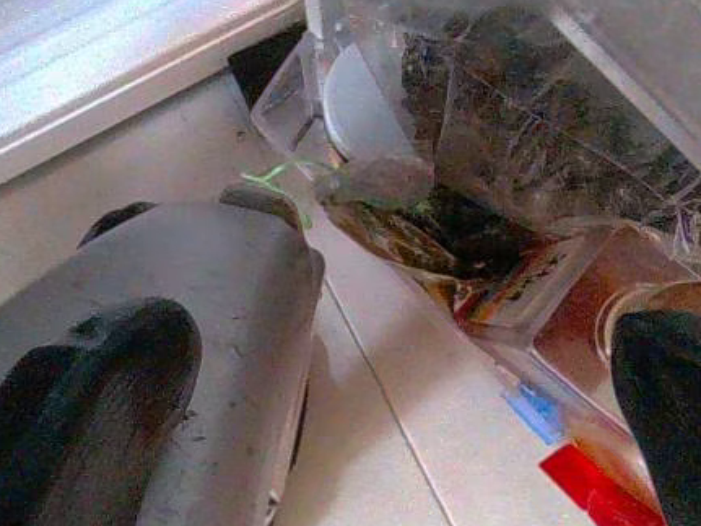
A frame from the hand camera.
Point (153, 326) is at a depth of 9 cm.
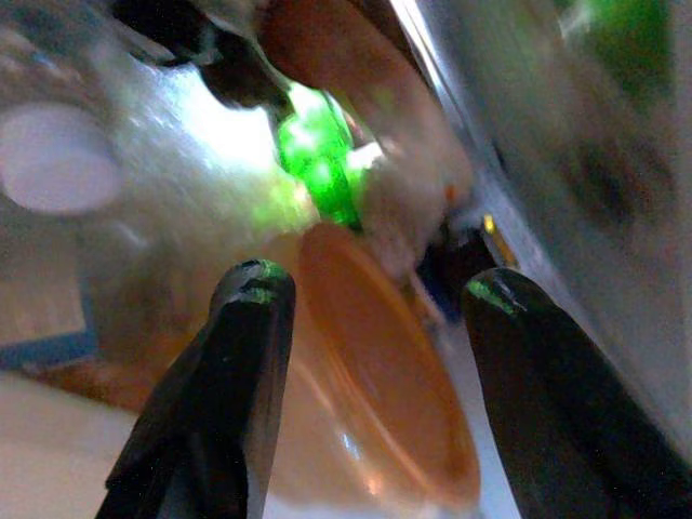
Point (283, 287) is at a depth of 9 cm.
